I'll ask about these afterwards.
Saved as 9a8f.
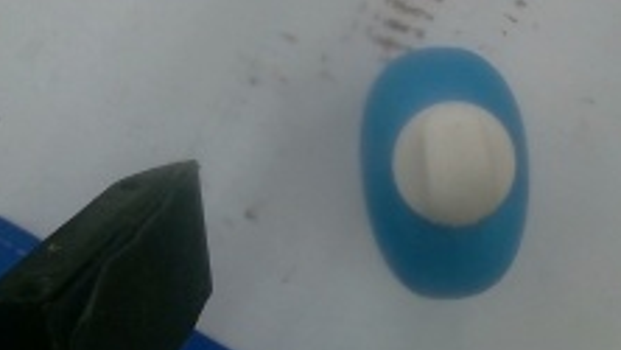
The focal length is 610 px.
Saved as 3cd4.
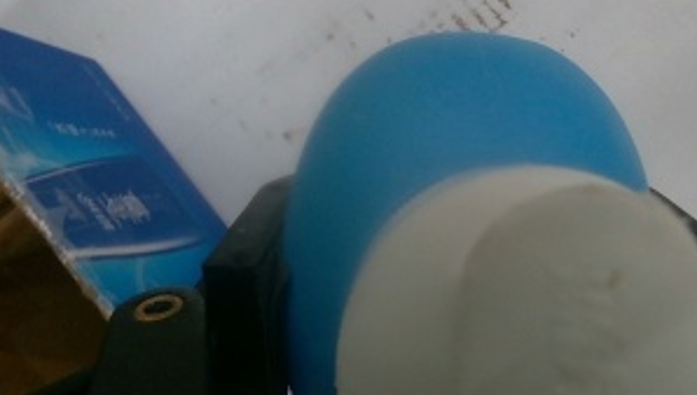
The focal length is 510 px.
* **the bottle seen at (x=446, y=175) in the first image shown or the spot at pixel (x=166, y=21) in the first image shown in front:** bottle seen at (x=446, y=175) in the first image shown
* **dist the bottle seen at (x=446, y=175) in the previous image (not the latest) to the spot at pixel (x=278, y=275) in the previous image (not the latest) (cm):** 22
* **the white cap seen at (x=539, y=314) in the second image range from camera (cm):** 5
